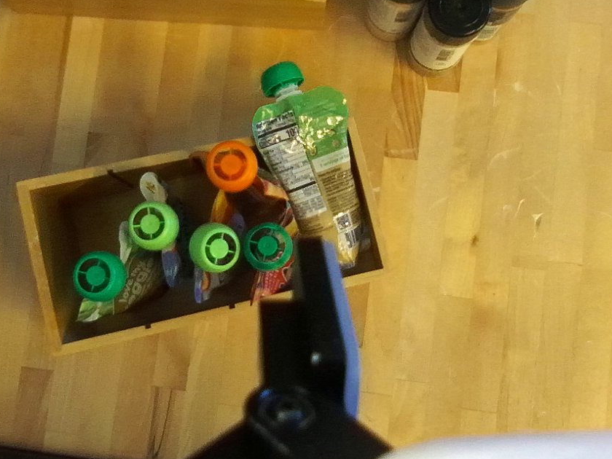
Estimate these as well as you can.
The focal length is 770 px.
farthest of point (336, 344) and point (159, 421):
point (159, 421)
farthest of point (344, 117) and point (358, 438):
point (344, 117)
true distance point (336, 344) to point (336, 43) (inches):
22.5
